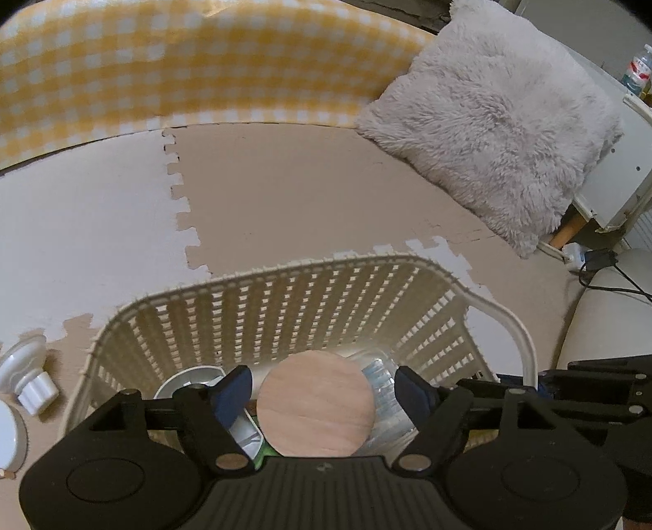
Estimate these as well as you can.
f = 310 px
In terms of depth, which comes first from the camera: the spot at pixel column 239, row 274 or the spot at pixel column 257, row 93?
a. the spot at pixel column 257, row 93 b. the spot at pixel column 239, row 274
b
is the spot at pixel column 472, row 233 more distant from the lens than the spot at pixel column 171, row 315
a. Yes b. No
a
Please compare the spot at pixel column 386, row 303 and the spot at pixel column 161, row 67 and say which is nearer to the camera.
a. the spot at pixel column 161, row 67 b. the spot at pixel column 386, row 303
b
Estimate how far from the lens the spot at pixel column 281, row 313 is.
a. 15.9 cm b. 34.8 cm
a
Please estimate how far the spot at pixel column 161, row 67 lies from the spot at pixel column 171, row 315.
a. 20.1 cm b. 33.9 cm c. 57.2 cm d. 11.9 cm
b
